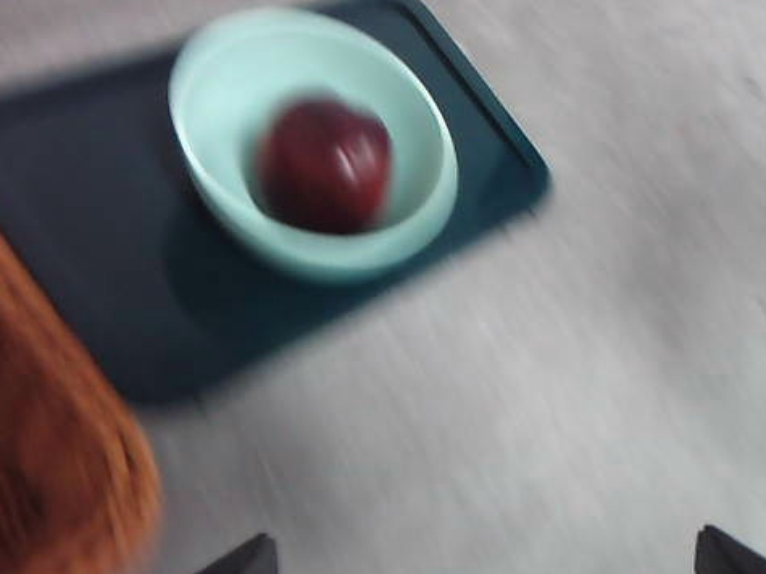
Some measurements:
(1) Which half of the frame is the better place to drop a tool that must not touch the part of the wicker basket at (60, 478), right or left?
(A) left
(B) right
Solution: (B) right
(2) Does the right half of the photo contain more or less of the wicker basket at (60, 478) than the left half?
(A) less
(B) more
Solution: (A) less
